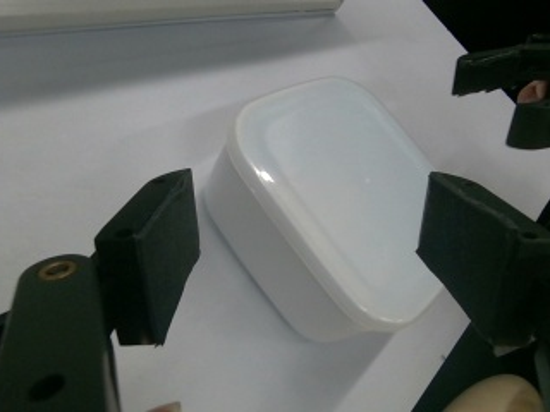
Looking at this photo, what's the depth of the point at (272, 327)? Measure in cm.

Depth: 19.6 cm.

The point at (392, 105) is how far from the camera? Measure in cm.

About 35.8 cm.

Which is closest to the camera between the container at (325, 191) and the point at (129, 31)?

Going with the container at (325, 191).

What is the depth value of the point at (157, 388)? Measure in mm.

Estimated at 159 mm.

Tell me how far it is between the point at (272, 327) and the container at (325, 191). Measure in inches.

Close to 3.1 in.

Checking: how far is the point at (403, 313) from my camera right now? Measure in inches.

The camera is 6.1 in from the point at (403, 313).

